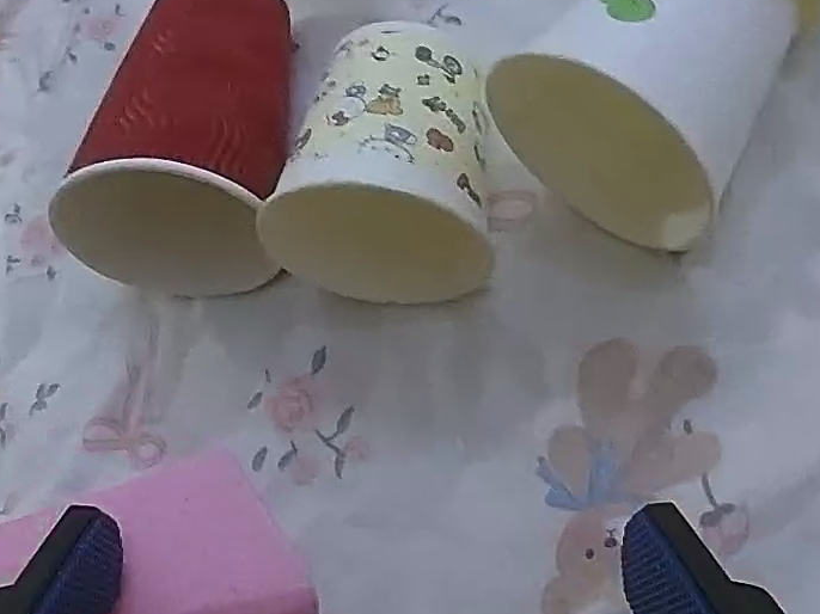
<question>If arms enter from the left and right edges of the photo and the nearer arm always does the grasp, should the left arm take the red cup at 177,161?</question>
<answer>Yes.</answer>
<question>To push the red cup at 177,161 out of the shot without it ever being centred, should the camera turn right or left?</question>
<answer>Right.</answer>
